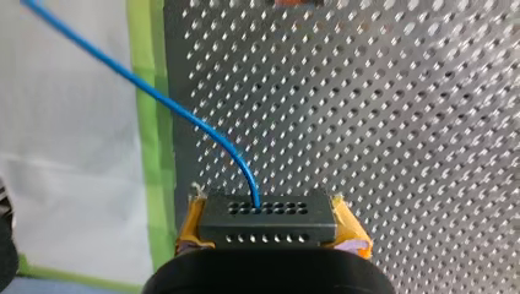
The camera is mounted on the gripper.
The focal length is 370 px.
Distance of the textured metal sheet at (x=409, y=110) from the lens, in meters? approximately 0.361 metres
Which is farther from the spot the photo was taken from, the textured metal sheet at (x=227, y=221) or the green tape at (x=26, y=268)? the green tape
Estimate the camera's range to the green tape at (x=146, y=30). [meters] approximately 0.382 metres
